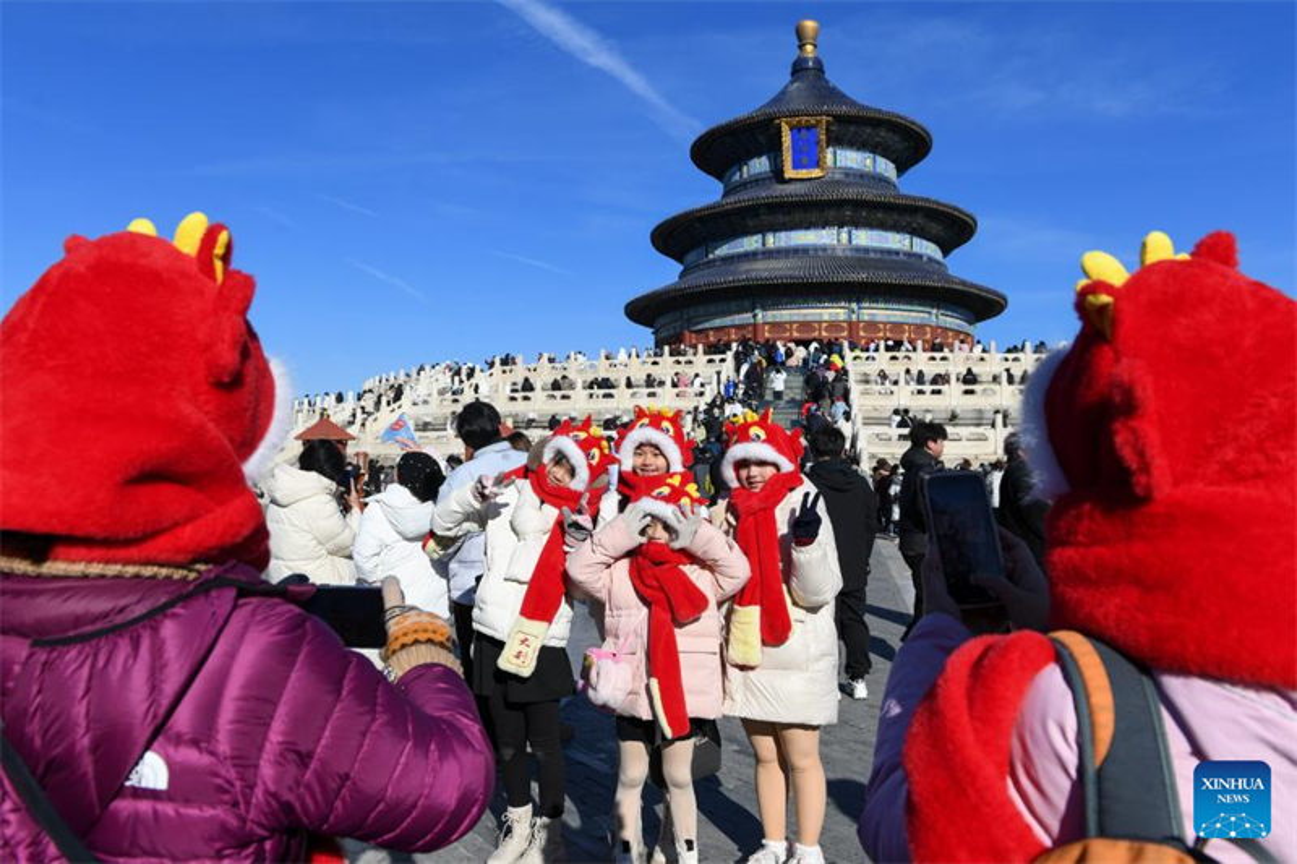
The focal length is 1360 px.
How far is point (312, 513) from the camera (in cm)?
482.6
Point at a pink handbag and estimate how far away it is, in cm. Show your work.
Location: (608, 673)
Endpoints: (595, 704), (646, 613)
Apparent size = √((646 − 595)² + (704 − 613)²) = 104 px
True size ≈ 30.5 cm
Distance from the camera = focal length × true size ÷ apparent size = 1360 × 30.5 ÷ 104 = 398.8 cm
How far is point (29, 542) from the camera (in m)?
2.30
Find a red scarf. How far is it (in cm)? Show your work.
Location: (662, 628)
Endpoints: (662, 543), (673, 738)
Apparent size = √((673 − 662)² + (738 − 543)²) = 195 px
True size ≈ 57.1 cm
Distance from the camera = focal length × true size ÷ apparent size = 1360 × 57.1 ÷ 195 = 398.2 cm
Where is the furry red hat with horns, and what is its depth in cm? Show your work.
Location: (759, 444)
Endpoints: (725, 448), (801, 441)
Apparent size = √((801 − 725)² + (448 − 441)²) = 76 px
True size ≈ 24.1 cm
Distance from the camera = focal length × true size ÷ apparent size = 1360 × 24.1 ÷ 76 = 431.3 cm
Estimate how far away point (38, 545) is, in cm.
230.3
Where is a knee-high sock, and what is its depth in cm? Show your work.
Location: (681, 788)
Endpoints: (675, 741), (683, 843)
Apparent size = √((683 − 675)² + (843 − 741)²) = 102 px
True size ≈ 30.2 cm
Distance from the camera = focal length × true size ÷ apparent size = 1360 × 30.2 ÷ 102 = 402.7 cm
